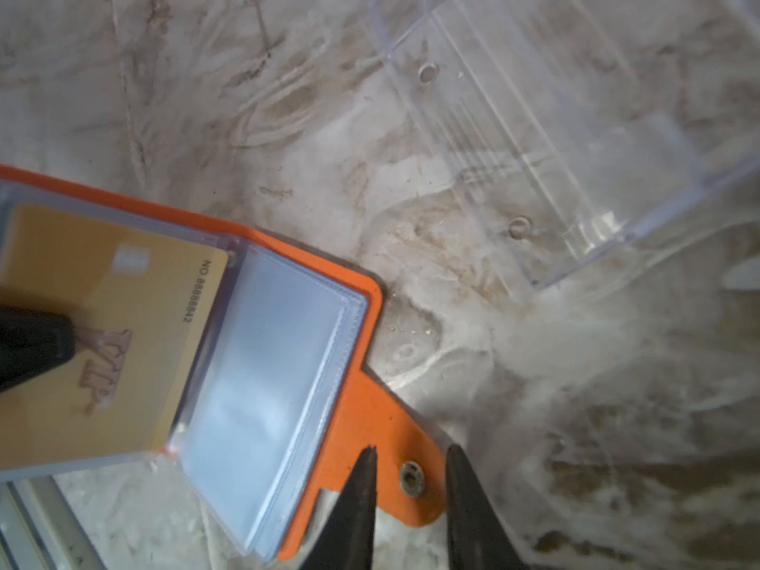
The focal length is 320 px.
Q1. Sweeping sideways from the photo's centre, which direction gets you to the edge without ever passing the gold-tan credit card at <109, 321>, left or right?
Options: left | right
A1. right

Q2. If the gold-tan credit card at <109, 321> gets towed away from the middle of the image, which side goes first, left or right?
Options: right | left
A2. left

